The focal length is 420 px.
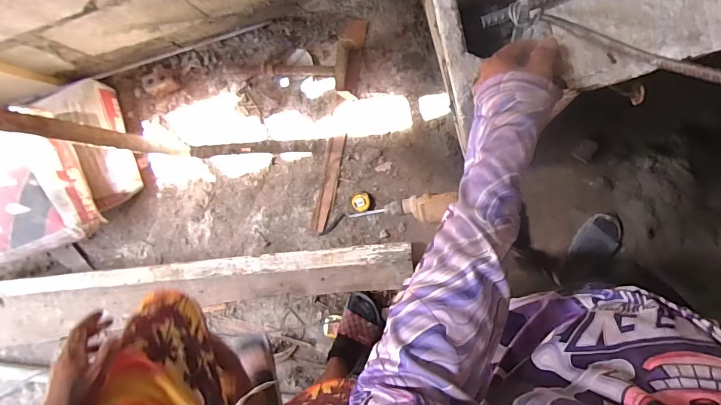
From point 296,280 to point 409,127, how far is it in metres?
0.55

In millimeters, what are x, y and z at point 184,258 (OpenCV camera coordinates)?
(-539, 173, 1369)

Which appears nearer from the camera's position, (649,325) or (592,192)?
(649,325)

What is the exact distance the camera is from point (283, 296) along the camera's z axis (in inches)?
51.01

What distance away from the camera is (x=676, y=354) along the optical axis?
0.929ft

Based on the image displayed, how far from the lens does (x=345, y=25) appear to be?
1248mm

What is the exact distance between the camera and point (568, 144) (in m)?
1.11

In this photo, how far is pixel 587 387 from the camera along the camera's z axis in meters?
0.28

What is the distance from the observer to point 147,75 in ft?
4.43

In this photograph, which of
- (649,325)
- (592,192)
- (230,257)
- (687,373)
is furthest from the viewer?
(230,257)

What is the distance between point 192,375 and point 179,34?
37.97 inches

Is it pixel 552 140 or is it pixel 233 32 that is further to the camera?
pixel 233 32

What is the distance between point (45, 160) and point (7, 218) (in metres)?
0.17

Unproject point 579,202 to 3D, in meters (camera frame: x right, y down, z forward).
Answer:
(0.609, -0.001, 1.124)

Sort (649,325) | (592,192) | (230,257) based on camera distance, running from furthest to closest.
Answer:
(230,257) → (592,192) → (649,325)

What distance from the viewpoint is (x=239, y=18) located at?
1.24 metres

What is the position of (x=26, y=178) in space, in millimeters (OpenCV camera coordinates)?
(-847, -63, 1155)

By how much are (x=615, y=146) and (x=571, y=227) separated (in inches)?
9.73

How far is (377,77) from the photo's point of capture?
1.23m

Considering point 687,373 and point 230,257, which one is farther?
point 230,257

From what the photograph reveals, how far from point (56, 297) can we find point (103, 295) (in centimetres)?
15.0

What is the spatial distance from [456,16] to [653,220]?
0.93m

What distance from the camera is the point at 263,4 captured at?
1.22 m
